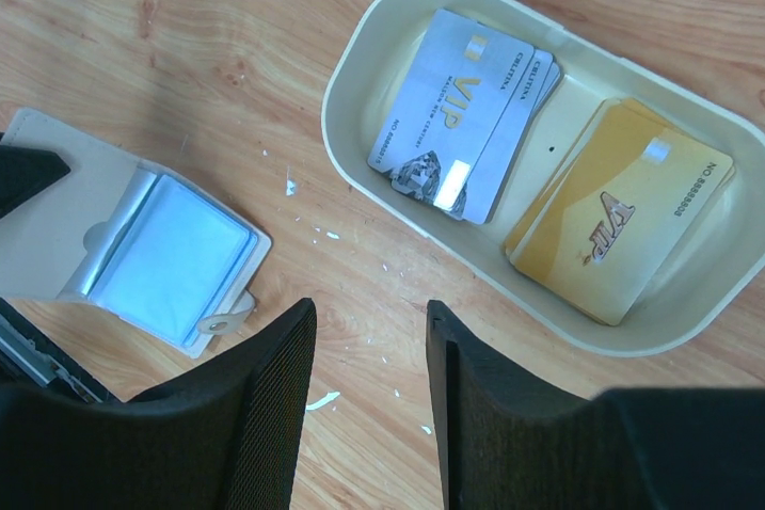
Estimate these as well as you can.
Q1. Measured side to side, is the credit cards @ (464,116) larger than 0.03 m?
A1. yes

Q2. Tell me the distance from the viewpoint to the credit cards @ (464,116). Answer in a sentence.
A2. As far as I can tell, the credit cards @ (464,116) are 0.226 m from the camera.

